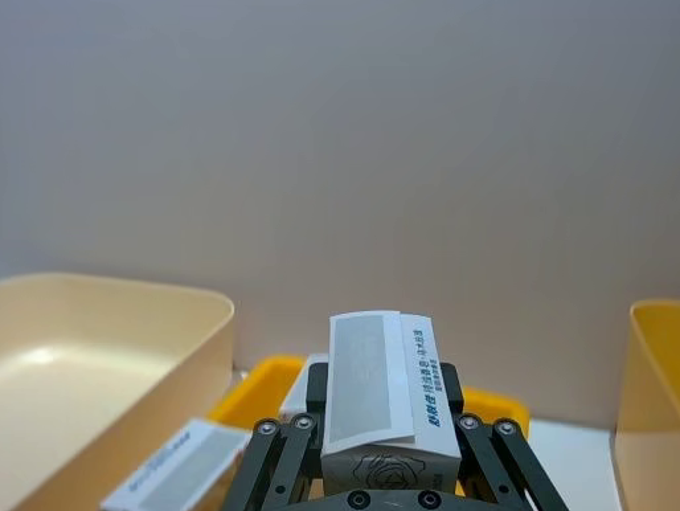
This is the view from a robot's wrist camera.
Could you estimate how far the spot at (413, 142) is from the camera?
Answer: Roughly 38.4 centimetres.
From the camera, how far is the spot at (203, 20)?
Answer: I'd estimate 40.4 centimetres.
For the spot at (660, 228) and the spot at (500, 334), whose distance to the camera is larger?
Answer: I'd go with the spot at (500, 334).
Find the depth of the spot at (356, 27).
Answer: Looks like 37.3 centimetres.
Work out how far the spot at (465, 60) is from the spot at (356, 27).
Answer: About 8.0 centimetres.
